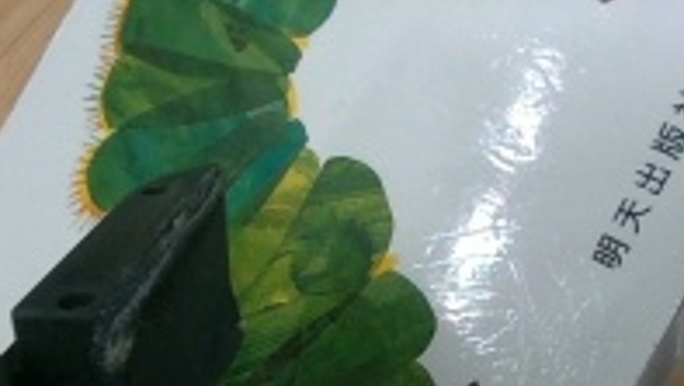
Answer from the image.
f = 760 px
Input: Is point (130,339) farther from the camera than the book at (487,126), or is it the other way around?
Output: The book at (487,126).
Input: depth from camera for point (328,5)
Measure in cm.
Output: 11.8 centimeters.
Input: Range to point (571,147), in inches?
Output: 3.6 inches.
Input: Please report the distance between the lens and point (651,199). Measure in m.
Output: 0.086 meters.
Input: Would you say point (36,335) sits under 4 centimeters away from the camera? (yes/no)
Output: No.
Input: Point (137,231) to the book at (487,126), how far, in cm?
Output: 4.5 centimeters.
